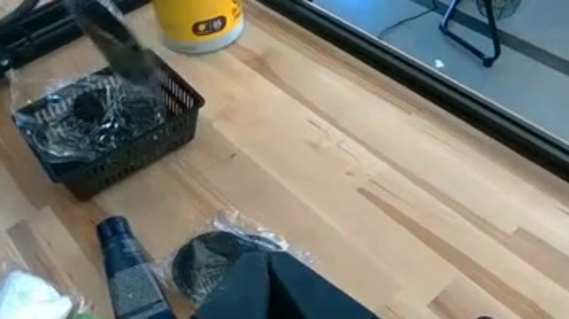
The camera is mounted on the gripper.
### Depth of the spot at column 487, row 290 from the viewer (metres)?
approx. 0.418 m

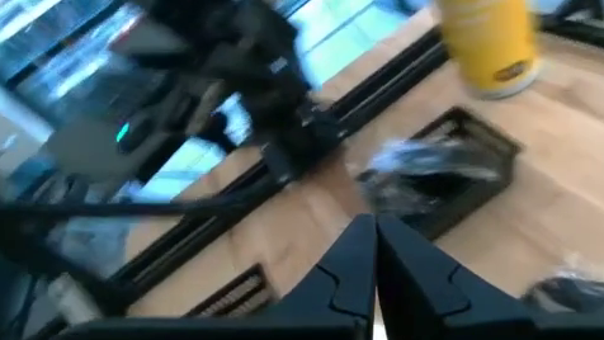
### Depth of the spot at column 367, row 131 from the viewer (metres)?
approx. 0.613 m

